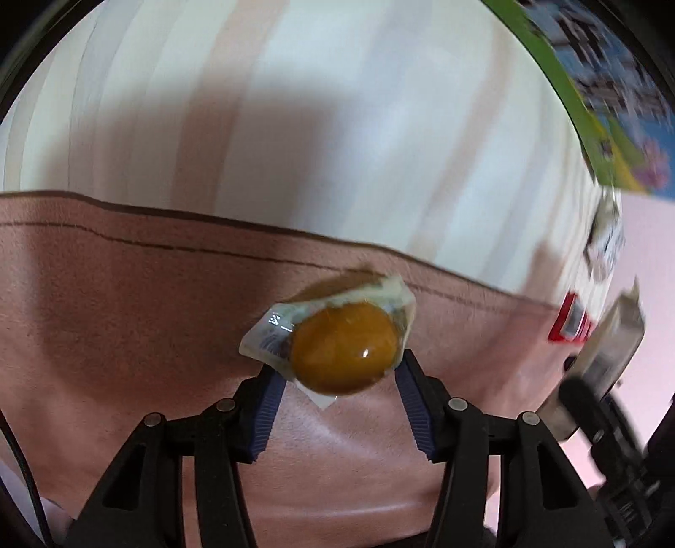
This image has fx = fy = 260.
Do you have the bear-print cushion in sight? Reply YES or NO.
NO
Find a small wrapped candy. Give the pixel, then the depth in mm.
(338, 342), 90 mm
